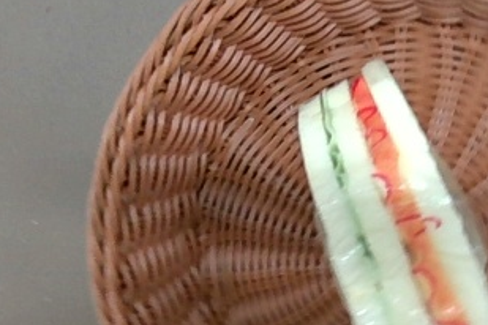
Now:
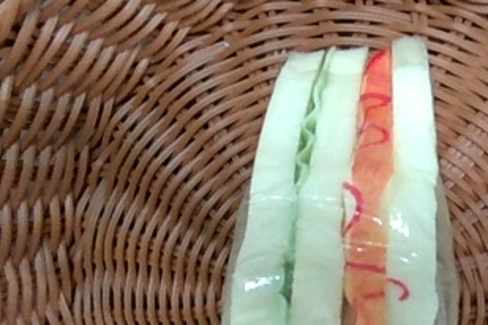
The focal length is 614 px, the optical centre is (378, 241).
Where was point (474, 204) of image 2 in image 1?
[465, 148]
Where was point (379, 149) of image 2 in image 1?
[384, 143]
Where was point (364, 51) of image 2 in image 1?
[346, 82]
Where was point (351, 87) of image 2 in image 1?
[348, 111]
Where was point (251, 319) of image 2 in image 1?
[354, 278]
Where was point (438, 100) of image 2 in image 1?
[408, 90]
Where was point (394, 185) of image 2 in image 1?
[403, 161]
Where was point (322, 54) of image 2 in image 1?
[319, 98]
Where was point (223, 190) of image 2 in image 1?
[292, 216]
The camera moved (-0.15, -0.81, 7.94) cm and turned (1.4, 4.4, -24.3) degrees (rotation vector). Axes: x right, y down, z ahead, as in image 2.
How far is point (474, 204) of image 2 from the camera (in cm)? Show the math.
Same point in image 1: (465, 148)
Lens distortion: small
With the camera's turn undone = (465, 148) rotated by (-1.4, -4.4, 24.3) degrees = (446, 197)
Parallax in x = 446 − 474 = -28 px
Pixels from centre = 446 − 378 = 68 px
Depth = (focal length × move right − pixels from centre × move ahead) / parallax = (614 × (-0.15) − 68 × 7.94) / (-28) = (-92.1 − 539.92) / (-28) = -632.02 / (-28) = 22.6 cm
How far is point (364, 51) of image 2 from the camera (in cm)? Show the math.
Same point in image 1: (346, 82)
Lens distortion: small
With the camera's turn undone = (346, 82) rotated by (-1.4, -4.4, 24.3) degrees = (365, 88)
Parallax in y = 88 − 51 = 37 px
Pixels from centre = 88 − 241 = -153 px
Depth = (focal length × move down − pixels from centre × move ahead) / parallax = (614 × (-0.81) − (-153) × 7.94) / 37 = (-497.34 − (-1214.82)) / 37 = 717.48 / 37 = 19.4 cm
